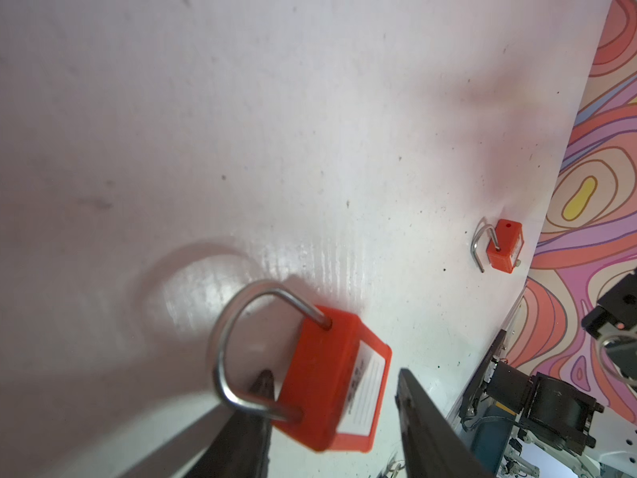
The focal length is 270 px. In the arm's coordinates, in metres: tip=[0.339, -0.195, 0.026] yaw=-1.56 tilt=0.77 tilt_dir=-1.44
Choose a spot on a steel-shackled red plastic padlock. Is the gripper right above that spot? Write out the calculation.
Steel-shackled red plastic padlock: at (331, 381)
Where the gripper would land: (332, 389)
Error right in the picture ≈ -0.005 m
Error up in the picture ≈ 0.010 m
Picture right, in the arm's axes = (cos(yaw), sin(yaw)) = (cos(-1.56), sin(-1.56)) = (0.011, -1.000)
Picture up, in the arm's axes = (-sin(yaw), cos(yaw)) = (1.000, 0.011)
Move = error right · picture right + error up · picture up = -0.005 · (0.011, -1.000) + 0.010 · (1.000, 0.011) = (0.010, 0.005) m
Target = tip + move = (0.339, -0.195) + (0.010, 0.005) = (0.349, -0.190) m
Distance to move = √(0.010² + 0.005²) = 0.011 m
Lined up (within 0.02 m)? 0.011 < 0.02, so yes
